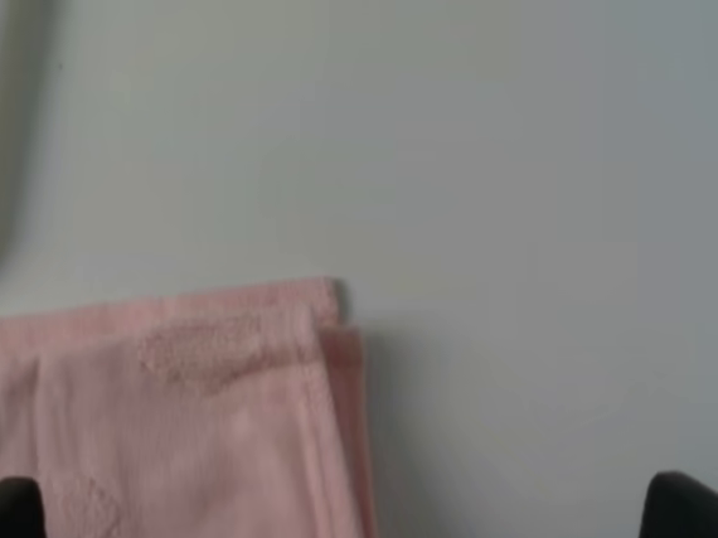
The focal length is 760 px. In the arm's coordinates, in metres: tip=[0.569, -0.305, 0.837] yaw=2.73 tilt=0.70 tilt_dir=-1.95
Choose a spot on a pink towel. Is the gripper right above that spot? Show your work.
Pink towel: at (195, 446)
Spot straight below the gripper: (341, 525)
Offset right in the picture ≈ -0.042 m
Offset up in the picture ≈ 0.021 m
Picture right, in the arm's axes = (cos(yaw), sin(yaw)) = (cos(2.73), sin(2.73)) = (-0.916, 0.400)
Picture up, in the arm's axes = (-sin(yaw), cos(yaw)) = (-0.400, -0.916)
Move = offset right × picture right + offset up × picture up = -0.042 × (-0.916, 0.400) + 0.021 × (-0.400, -0.916) = (0.030, -0.036) m
Goal = tip + move = (0.569, -0.305) + (0.030, -0.036) = (0.599, -0.341) m
Length of the move = √(0.030² + (-0.036)²) = 0.047 m
Lined up (within 0.02 m)? 0.047 ≥ 0.02, so no
